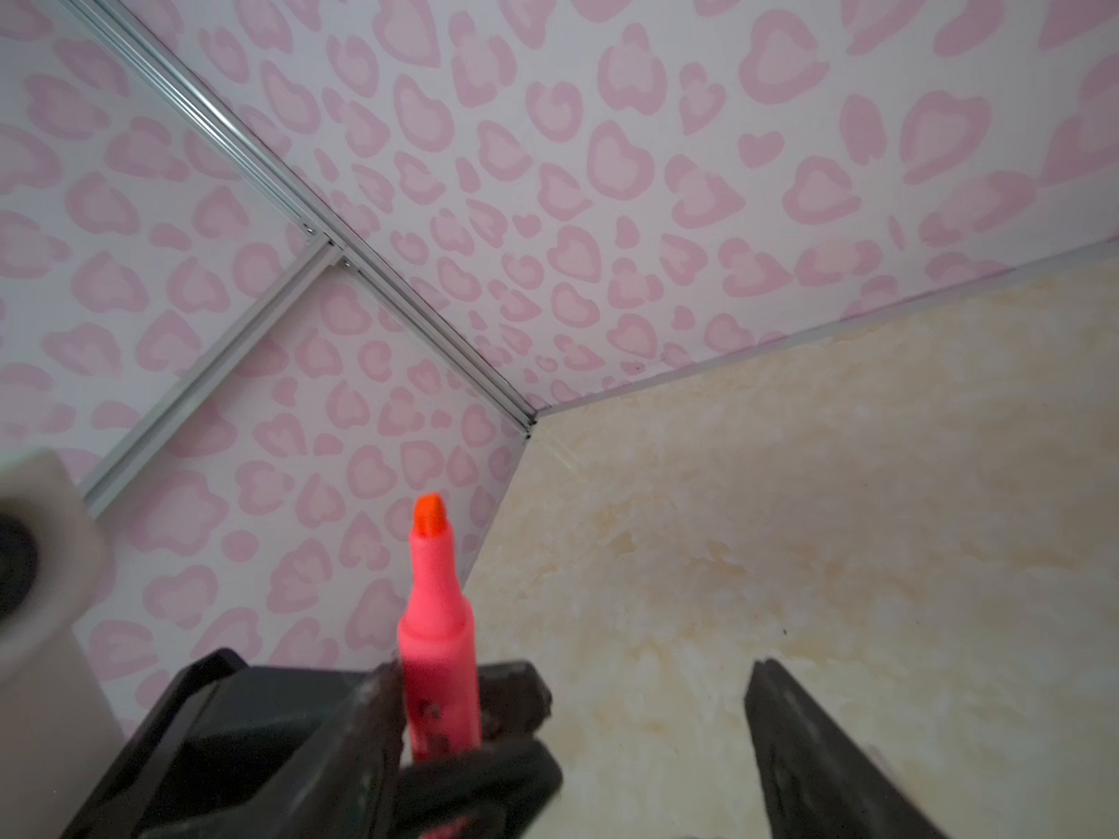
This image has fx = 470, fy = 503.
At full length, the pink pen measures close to 5.2cm.
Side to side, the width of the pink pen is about 1.4cm.
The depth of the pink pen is 8.9cm.
